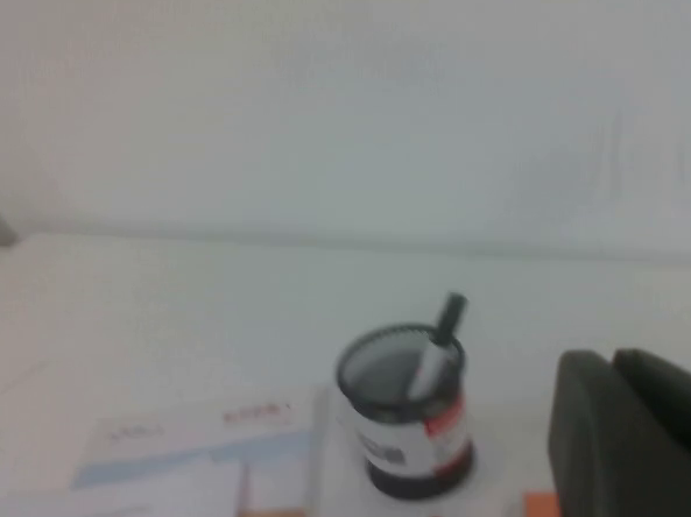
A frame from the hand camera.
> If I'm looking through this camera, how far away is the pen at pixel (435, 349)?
0.528 m
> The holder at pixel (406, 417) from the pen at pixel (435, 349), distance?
0.068 m
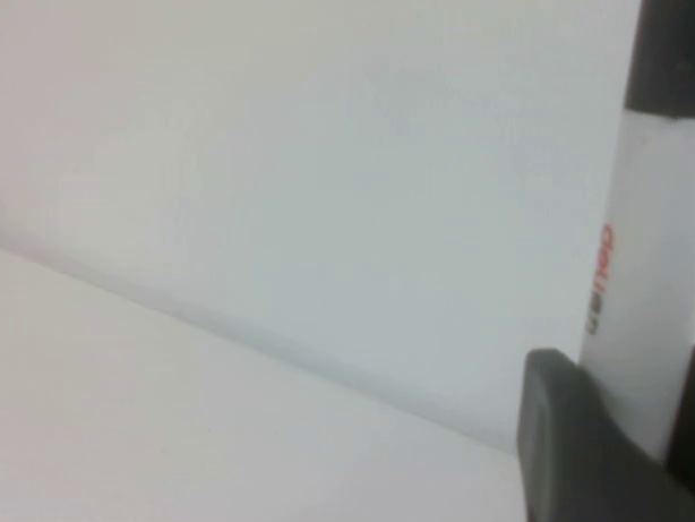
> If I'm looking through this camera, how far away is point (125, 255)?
0.675 m
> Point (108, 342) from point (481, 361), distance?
0.356 m
